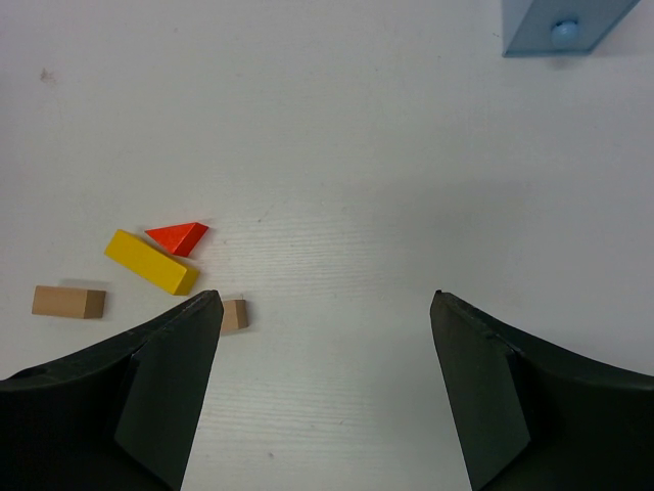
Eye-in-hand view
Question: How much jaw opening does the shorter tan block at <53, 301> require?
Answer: 0.024 m

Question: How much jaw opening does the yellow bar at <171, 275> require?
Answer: 0.025 m

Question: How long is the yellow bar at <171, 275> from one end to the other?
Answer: 0.078 m

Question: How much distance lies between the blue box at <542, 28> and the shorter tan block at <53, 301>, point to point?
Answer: 0.456 m

